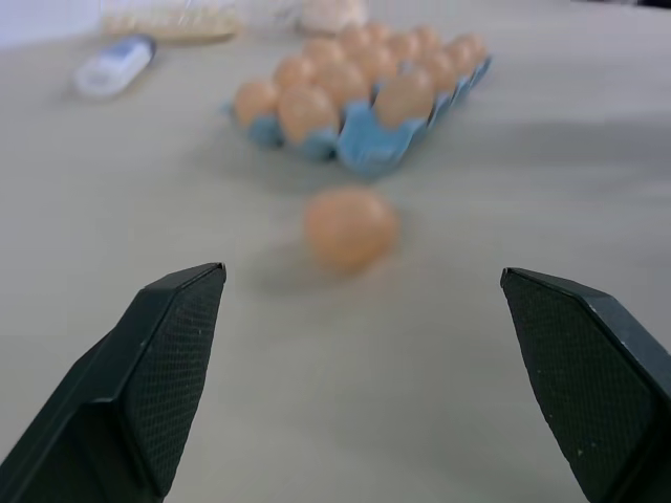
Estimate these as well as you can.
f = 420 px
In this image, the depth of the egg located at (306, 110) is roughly 10.6 inches.
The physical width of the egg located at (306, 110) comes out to 1.5 inches.
